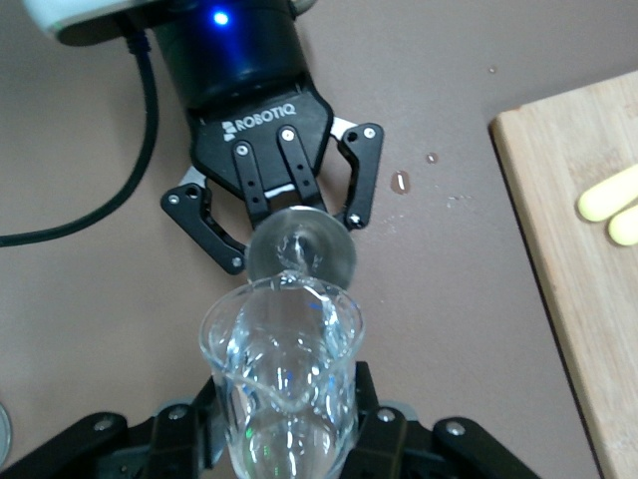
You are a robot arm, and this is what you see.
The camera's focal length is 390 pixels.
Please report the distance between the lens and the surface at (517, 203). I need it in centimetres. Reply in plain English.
Relative to the camera, the surface at (517, 203) sits at a depth of 27.6 centimetres.
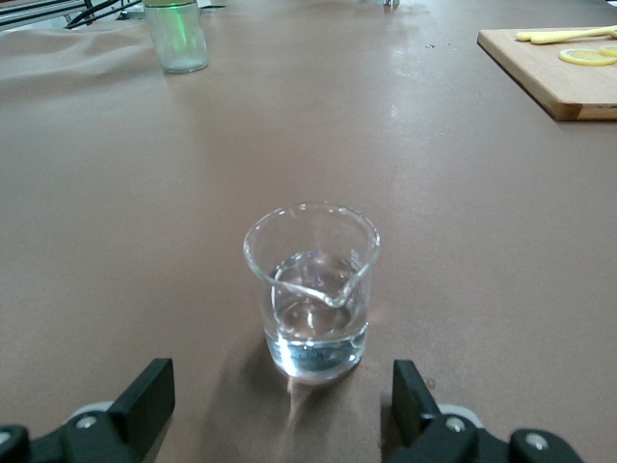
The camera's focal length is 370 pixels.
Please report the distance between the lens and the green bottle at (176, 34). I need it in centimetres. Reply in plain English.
Relative to the camera, the green bottle at (176, 34) sits at a depth of 50.5 centimetres.
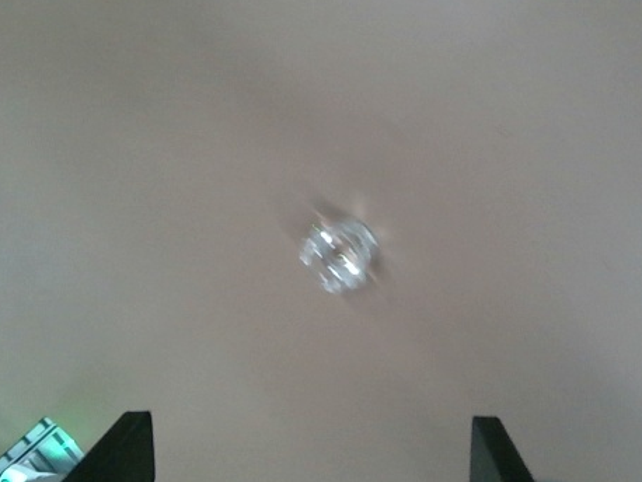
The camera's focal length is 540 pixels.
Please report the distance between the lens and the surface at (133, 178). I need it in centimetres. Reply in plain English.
Relative to the camera, the surface at (133, 178) sits at a depth of 51.8 centimetres.
